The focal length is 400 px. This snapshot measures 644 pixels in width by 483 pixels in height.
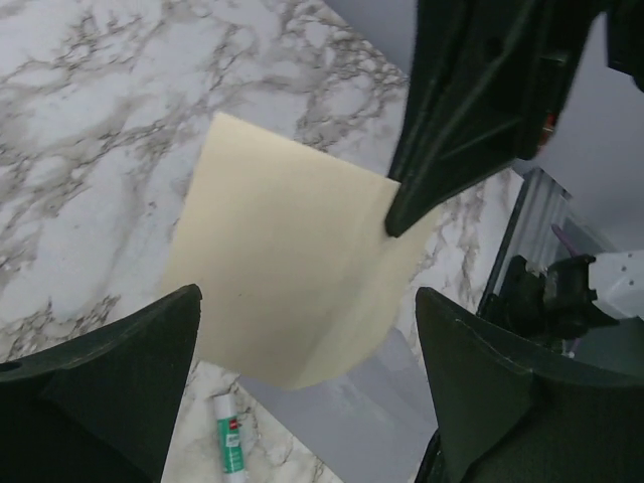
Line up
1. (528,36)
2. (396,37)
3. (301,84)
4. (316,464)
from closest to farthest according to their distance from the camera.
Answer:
(528,36) < (316,464) < (301,84) < (396,37)

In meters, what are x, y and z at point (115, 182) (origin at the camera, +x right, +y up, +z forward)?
(-0.224, 0.068, 0.418)

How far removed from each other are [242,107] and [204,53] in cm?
8.9

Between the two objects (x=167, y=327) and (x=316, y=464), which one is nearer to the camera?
(x=167, y=327)

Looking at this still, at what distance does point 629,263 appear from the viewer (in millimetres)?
437

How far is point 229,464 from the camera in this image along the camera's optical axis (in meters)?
0.359

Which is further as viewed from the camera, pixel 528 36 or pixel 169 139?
pixel 169 139

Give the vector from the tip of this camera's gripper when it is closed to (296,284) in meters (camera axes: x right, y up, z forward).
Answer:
(-0.006, 0.003, 0.020)

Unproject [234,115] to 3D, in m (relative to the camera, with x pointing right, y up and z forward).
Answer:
(-0.117, 0.169, 0.507)

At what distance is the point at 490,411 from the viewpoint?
0.083 meters

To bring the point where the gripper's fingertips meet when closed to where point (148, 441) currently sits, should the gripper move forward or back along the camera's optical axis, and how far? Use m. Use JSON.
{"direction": "back", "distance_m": 0.044}

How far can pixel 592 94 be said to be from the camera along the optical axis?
593mm

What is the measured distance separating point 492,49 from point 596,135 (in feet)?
2.029

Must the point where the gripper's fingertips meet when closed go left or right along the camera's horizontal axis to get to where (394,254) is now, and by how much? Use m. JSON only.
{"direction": "right", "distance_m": 0.041}

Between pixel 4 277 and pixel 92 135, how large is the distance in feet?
0.556

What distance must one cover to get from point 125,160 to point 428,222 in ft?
1.190

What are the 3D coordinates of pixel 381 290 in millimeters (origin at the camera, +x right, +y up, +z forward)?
(28, -22, 196)

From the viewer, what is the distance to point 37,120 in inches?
16.03

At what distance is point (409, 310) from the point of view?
20.39 inches

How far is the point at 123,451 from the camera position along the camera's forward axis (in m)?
0.092

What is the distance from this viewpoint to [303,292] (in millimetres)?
170

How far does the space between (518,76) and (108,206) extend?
392mm

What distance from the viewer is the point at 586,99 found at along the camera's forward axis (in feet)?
1.977

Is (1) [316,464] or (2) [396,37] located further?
(2) [396,37]

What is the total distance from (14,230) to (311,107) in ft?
1.260

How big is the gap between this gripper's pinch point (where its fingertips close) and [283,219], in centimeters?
3.4

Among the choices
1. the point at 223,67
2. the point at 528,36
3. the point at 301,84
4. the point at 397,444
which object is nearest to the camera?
the point at 528,36
